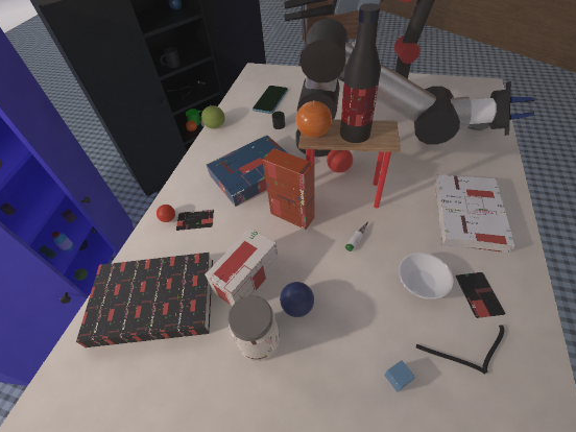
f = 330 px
<question>Guess how far the jar @ x=254, y=328 is from the lens. Use inches. Leave out the unit.</question>
<answer>19.9</answer>
<question>I want to know how far the block @ x=399, y=376 is from the camera. Use inches. Leave out the unit.</question>
<answer>20.9</answer>
<question>How far does the camera sit from the phone @ x=270, y=99, in inches? Leave out the unit.</question>
<answer>42.4</answer>
<question>Quick one: depth of the point at x=296, y=143, in inches? Leave out the unit.</question>
<answer>36.2</answer>
